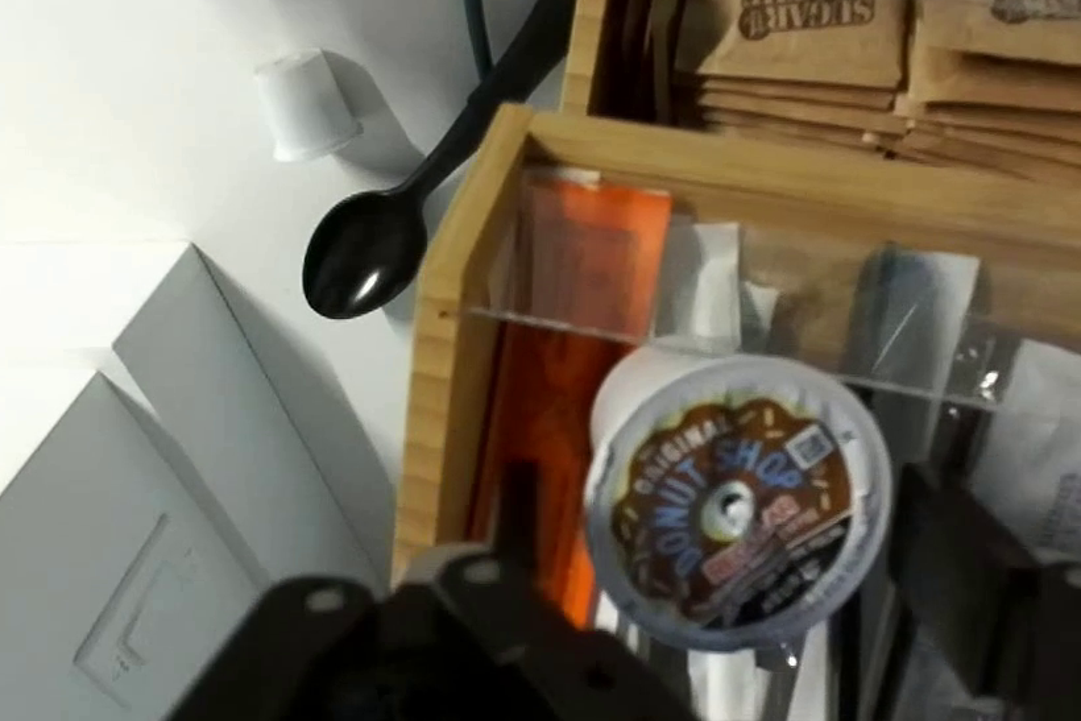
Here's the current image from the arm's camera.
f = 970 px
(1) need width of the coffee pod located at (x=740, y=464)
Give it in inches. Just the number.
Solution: 1.9
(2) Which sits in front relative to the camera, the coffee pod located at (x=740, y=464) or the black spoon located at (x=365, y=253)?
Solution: coffee pod
